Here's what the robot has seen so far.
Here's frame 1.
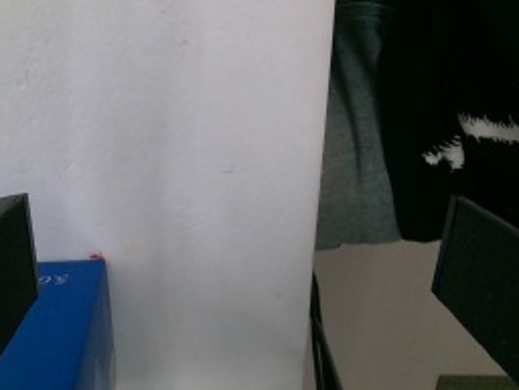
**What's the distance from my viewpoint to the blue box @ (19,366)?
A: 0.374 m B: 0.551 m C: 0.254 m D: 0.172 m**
D

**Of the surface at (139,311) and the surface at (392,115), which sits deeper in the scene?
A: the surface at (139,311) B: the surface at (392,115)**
B

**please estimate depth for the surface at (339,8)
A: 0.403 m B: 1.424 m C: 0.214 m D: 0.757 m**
A

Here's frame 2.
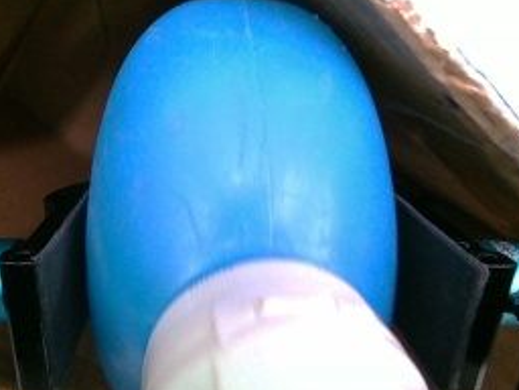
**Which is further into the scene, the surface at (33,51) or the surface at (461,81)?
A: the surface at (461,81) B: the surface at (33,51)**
B

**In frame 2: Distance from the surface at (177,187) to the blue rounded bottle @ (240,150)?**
0.012 m

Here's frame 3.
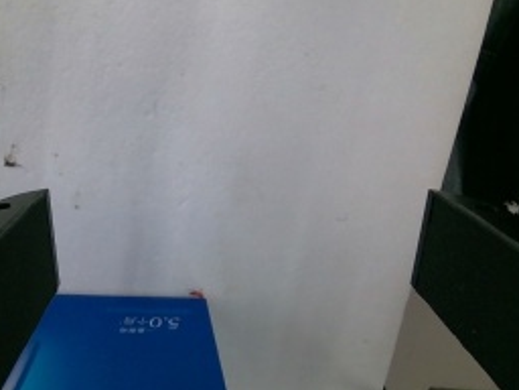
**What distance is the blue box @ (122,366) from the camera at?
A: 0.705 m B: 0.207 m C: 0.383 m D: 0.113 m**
B

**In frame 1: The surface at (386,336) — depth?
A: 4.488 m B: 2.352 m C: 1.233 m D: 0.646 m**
C

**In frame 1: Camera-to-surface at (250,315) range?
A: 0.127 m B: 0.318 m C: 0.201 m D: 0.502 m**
B

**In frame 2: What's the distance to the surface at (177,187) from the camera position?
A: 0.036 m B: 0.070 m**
B

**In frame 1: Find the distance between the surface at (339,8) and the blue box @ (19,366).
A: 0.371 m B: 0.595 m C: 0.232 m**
A

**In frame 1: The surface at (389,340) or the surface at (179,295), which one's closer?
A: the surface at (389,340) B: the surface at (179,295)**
B

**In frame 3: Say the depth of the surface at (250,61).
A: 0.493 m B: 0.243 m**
B

